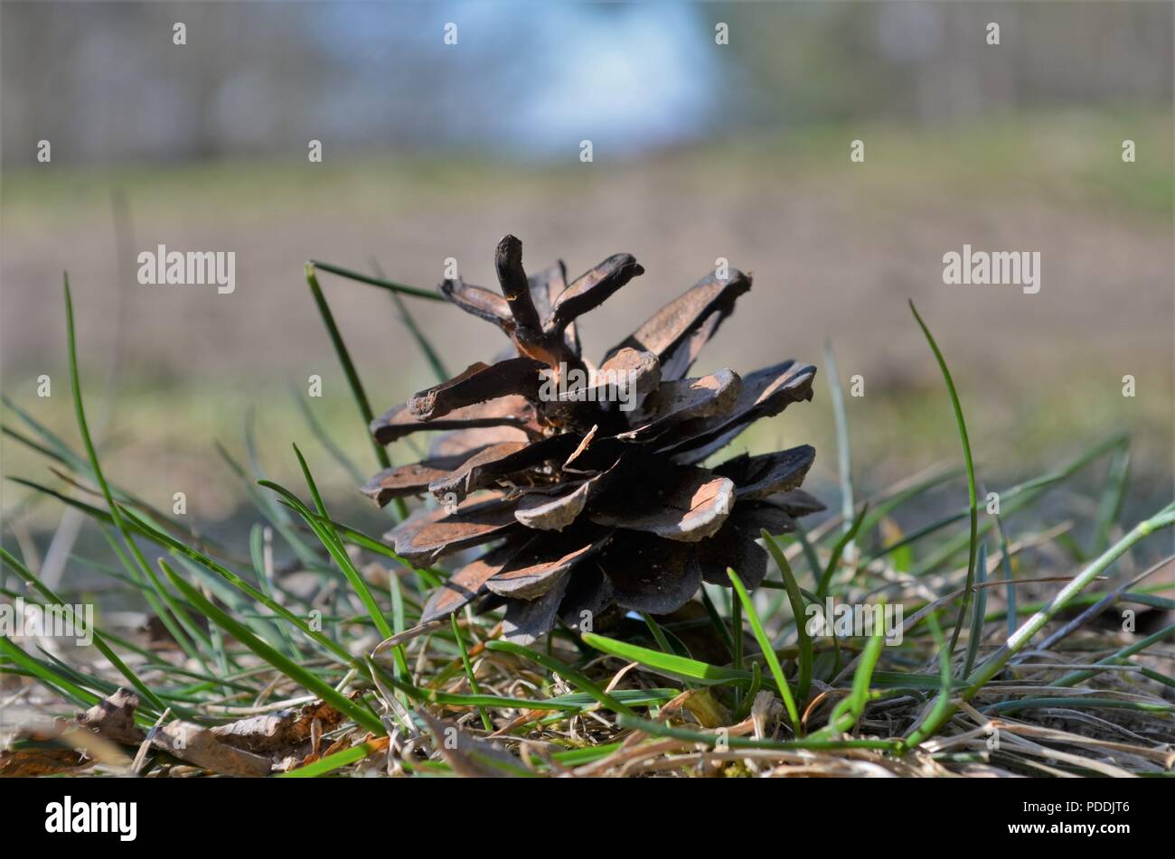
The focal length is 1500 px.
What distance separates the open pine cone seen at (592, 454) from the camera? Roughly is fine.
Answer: Seen from the camera, the open pine cone seen at (592, 454) lies at a depth of 16 centimetres.
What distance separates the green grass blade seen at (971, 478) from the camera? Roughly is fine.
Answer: Seen from the camera, the green grass blade seen at (971, 478) lies at a depth of 15 centimetres.
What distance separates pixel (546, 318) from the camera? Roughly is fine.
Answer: Seen from the camera, pixel (546, 318) lies at a depth of 17 centimetres.
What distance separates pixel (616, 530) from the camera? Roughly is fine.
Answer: Seen from the camera, pixel (616, 530) lies at a depth of 16 centimetres.
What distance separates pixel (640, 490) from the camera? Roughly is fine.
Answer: Seen from the camera, pixel (640, 490) lies at a depth of 16 centimetres.
